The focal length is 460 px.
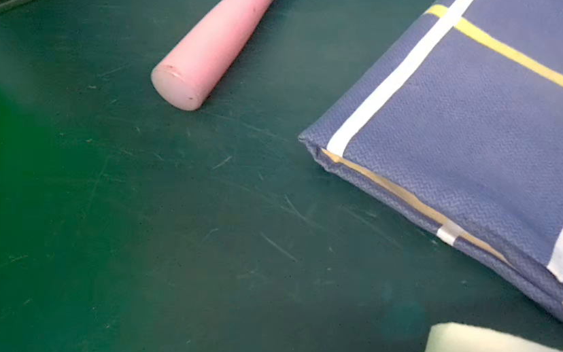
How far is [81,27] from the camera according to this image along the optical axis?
32.5 cm

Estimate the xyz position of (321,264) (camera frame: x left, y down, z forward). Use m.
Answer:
(-0.018, 0.036, 0.201)

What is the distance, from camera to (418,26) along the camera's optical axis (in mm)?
268

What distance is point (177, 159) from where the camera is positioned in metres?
0.249

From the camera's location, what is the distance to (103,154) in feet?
0.844

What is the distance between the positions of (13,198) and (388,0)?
237 mm

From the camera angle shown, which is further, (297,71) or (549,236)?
(297,71)

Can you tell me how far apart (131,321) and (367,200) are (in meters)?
0.110

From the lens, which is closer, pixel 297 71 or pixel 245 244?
pixel 245 244

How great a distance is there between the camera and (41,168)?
10.13 inches

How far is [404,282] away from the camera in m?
0.188

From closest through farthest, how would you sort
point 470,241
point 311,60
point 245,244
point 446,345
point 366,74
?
point 446,345 → point 470,241 → point 245,244 → point 366,74 → point 311,60

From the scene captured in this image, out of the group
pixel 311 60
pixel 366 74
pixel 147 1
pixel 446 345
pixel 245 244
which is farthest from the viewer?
pixel 147 1

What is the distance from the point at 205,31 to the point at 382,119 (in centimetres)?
11.0

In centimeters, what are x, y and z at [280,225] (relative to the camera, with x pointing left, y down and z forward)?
(-0.1, 2.2, 21.6)

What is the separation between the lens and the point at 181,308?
0.199 metres

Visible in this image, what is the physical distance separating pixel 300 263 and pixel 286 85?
0.108 m

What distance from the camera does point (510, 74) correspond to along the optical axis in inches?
9.48

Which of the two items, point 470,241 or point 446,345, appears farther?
point 470,241

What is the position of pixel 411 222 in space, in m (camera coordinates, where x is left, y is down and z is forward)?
(-0.061, 0.020, 0.205)

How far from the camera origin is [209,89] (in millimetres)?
262

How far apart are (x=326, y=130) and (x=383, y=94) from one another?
0.125ft

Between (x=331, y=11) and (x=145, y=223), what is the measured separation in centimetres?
17.3
